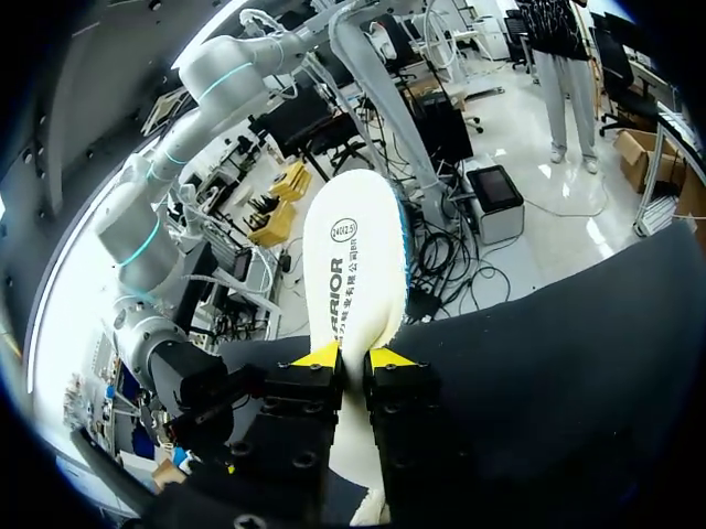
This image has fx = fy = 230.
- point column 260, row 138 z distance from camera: 4.82m
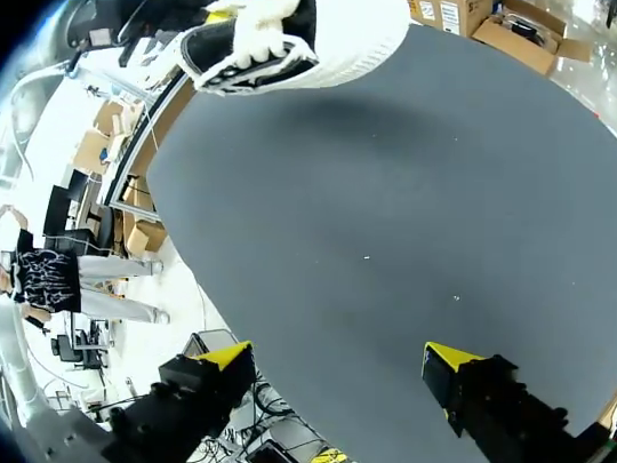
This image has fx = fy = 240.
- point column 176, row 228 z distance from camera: 0.47m
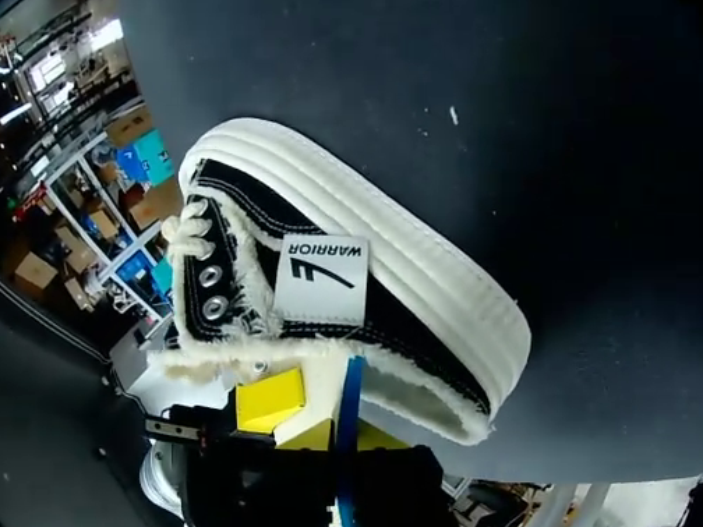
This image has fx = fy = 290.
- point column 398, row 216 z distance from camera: 0.13m
